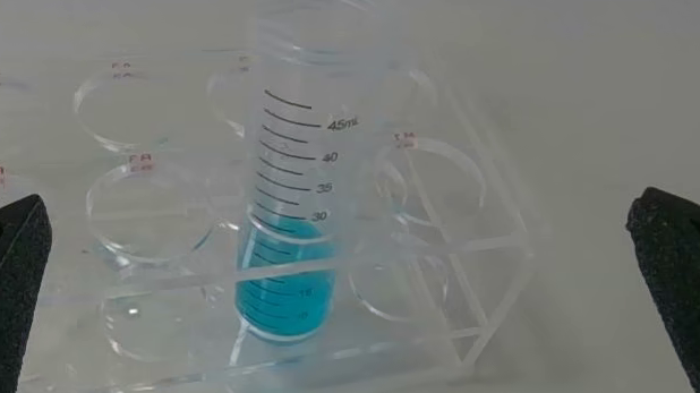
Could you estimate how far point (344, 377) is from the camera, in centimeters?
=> Maybe 24.0 cm.
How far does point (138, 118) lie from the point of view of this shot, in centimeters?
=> Somewhere near 29.6 cm.
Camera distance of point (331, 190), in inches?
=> About 7.1 in.
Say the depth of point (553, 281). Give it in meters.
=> Its depth is about 0.288 m.
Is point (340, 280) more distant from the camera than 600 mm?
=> no
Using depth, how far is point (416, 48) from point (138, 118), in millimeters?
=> Estimated: 141 mm.
